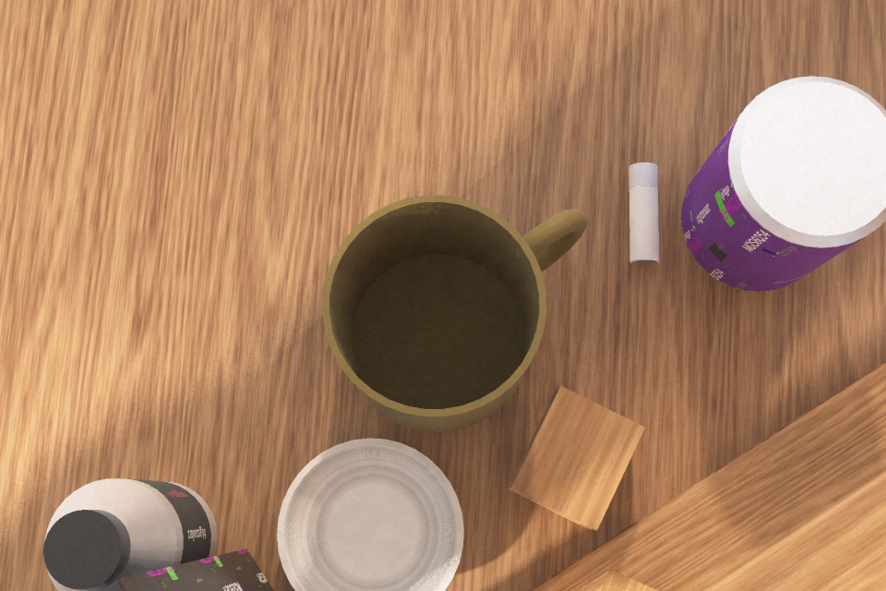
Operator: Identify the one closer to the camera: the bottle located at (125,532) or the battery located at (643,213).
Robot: The bottle.
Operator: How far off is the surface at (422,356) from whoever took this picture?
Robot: 56.8 centimetres.
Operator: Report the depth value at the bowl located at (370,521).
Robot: 55.4 centimetres.
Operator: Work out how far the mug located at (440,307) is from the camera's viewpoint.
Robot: 57.2 centimetres.
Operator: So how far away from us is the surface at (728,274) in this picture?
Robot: 55.4 centimetres.
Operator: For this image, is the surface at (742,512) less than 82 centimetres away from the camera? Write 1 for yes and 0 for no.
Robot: 1
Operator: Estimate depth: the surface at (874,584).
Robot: 29.7 centimetres.
